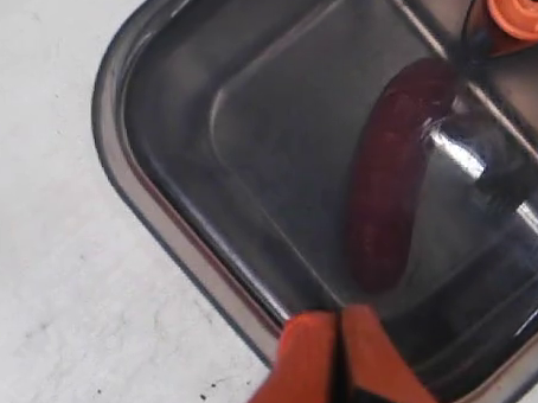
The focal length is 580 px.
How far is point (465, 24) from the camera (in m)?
0.21
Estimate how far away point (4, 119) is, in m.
0.24
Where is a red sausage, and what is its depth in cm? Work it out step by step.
Pixel: (395, 147)
Endpoints: (360, 285), (423, 59)
Apparent span = sqrt((423 - 360)**2 + (285 - 59)**2) = 235 px
True span ~ 9.1 cm
Depth = focal length * true span / apparent span = 580 * 9.1 / 235 = 22.5 cm
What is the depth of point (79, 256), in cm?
23.7
